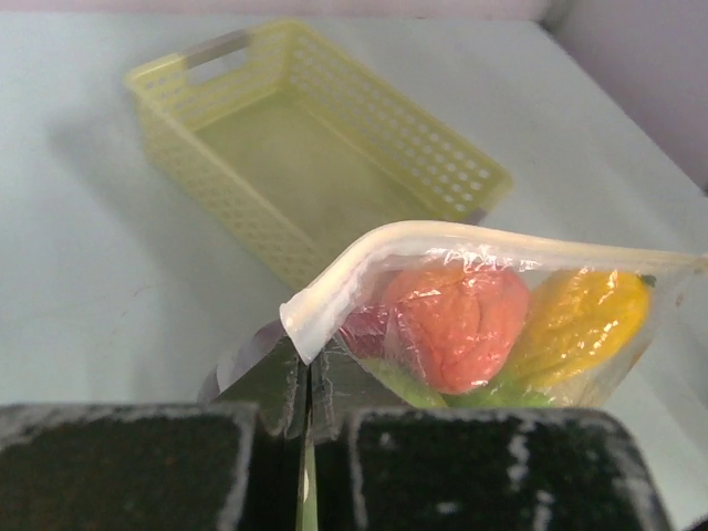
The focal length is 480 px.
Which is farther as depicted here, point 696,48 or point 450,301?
point 696,48

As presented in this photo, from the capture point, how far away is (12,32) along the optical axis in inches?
19.09

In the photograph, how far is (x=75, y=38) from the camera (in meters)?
0.508

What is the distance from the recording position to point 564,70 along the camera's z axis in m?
0.772

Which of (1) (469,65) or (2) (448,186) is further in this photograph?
(1) (469,65)

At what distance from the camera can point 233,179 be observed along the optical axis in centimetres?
35.1

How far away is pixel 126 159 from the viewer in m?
0.433

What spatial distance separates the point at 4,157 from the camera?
1.301ft

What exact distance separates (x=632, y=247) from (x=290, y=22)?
0.451m

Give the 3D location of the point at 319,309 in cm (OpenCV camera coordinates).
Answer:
(-0.8, 1.0, 11.3)

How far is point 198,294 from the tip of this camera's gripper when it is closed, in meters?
0.256

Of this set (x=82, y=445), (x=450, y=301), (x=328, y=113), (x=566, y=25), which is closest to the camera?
(x=82, y=445)

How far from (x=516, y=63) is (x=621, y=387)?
1.685 ft

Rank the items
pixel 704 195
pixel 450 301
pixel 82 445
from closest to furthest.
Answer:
1. pixel 82 445
2. pixel 450 301
3. pixel 704 195

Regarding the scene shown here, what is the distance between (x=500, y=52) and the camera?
74.9 centimetres

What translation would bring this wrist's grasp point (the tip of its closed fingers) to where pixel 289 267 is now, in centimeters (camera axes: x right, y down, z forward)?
(-4.0, -1.8, 23.9)

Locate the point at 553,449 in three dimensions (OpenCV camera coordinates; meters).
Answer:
(0.014, 0.013, 0.034)

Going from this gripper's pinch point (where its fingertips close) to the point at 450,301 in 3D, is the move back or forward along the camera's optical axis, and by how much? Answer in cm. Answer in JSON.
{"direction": "forward", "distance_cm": 4.8}

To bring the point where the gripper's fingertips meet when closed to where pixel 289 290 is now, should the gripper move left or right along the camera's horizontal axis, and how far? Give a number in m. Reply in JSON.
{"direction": "left", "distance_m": 0.043}

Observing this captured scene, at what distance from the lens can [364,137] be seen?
20.49 inches

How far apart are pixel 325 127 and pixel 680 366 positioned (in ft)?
1.417

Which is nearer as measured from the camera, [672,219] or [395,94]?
[395,94]

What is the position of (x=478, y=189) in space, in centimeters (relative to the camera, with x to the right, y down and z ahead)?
(12.1, -7.4, 47.7)

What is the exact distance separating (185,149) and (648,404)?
0.457 metres

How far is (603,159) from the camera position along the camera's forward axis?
25.68 inches

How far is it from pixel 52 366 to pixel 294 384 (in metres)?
0.303

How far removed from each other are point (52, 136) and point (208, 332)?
250mm
